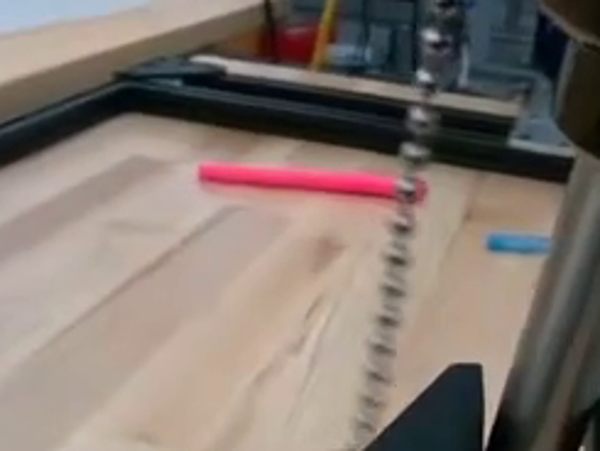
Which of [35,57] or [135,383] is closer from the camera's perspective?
[135,383]

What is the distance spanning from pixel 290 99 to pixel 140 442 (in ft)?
1.311

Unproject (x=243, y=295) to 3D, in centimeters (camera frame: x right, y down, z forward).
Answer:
(-2.6, 3.5, 40.3)

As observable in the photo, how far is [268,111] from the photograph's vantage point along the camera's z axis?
60.9 centimetres

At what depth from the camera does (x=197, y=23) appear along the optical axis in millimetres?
819

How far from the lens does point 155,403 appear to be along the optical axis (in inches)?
12.69

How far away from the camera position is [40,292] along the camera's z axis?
1.320 ft

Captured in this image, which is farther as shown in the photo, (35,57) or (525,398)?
(35,57)

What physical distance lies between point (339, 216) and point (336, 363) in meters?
0.162

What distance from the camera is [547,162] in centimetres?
53.3

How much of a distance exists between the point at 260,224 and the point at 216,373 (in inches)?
6.07

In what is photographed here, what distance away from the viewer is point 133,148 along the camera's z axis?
0.590m

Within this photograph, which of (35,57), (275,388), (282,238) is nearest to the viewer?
(275,388)

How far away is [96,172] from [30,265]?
130mm

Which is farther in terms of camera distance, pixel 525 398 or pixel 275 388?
pixel 275 388

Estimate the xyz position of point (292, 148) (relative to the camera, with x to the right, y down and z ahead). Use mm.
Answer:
(-3, -55, 587)

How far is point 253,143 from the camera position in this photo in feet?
1.979

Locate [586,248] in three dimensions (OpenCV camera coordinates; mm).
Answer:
(30, 2, 79)

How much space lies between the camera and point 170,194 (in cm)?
51.6

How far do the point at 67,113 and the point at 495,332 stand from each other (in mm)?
360

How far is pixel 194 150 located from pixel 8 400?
0.292 m

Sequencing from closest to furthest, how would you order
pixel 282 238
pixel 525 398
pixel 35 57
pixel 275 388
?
pixel 525 398, pixel 275 388, pixel 282 238, pixel 35 57

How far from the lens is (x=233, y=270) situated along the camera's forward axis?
428mm
